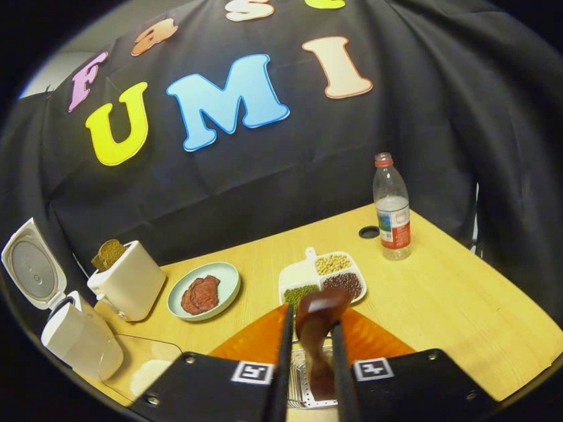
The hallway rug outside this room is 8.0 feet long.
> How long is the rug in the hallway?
8.0 feet
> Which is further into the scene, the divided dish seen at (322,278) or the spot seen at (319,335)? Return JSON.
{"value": "divided dish"}
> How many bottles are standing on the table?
There is one bottle on the table.
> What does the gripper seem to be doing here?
It seems to be holding a brown object over a table set with food.
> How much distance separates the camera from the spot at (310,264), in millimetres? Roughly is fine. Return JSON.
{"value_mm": 437}
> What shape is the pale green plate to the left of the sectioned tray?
Round
